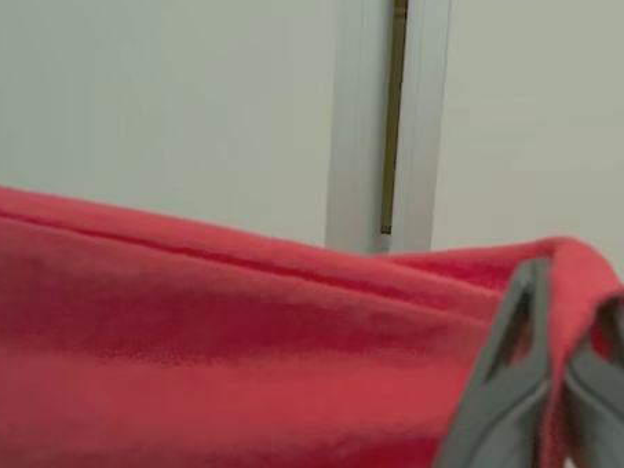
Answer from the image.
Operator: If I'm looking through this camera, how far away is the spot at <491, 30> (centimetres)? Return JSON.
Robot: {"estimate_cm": 48.4}
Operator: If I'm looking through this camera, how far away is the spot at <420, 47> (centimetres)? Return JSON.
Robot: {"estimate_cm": 50.9}
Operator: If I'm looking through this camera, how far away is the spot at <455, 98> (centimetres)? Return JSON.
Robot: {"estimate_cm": 49.8}
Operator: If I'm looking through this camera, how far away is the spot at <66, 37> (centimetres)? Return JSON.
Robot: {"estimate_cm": 63.2}
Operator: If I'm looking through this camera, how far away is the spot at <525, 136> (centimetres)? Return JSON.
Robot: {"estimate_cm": 47.6}
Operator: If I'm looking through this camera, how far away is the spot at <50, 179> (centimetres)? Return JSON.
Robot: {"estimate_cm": 64.0}
